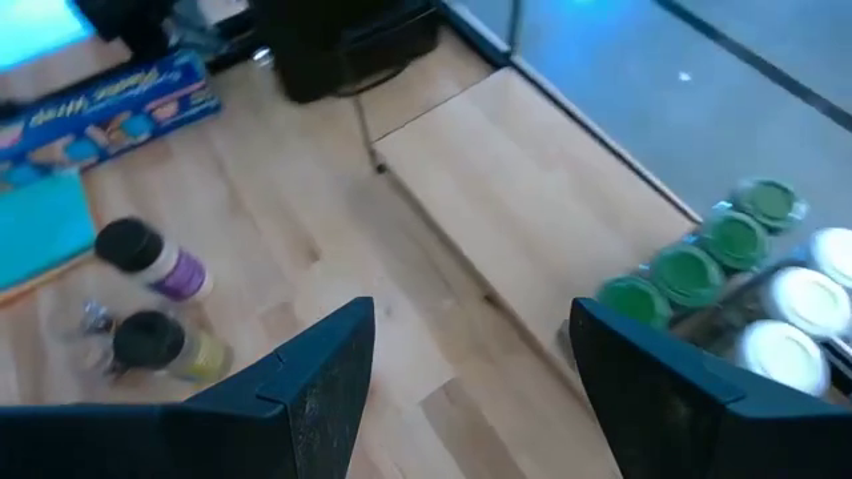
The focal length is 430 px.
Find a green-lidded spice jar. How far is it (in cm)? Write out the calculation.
Location: (629, 293)
Endpoints: (606, 283), (670, 315)
Span in the image = √((670 − 606)² + (315 − 283)²) = 72 px
Real span ≈ 4.3 cm
Depth = focal length × real span / span in the image = 430 × 4.3 / 72 = 25.7 cm
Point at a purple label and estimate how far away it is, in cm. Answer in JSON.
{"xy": [181, 284], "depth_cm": 40.1}
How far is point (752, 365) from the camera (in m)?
0.251
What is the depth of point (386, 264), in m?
0.455
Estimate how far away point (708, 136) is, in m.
1.528
